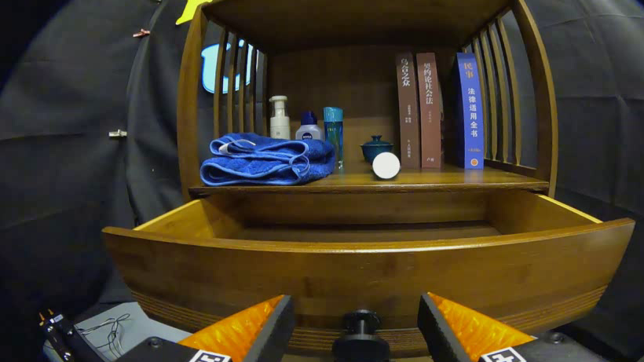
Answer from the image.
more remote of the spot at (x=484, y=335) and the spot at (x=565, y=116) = spot at (x=565, y=116)
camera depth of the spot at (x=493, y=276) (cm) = 14.8
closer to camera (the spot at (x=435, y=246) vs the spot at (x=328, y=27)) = spot at (x=435, y=246)
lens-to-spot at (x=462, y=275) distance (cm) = 15.3
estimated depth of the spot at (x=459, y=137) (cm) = 48.4
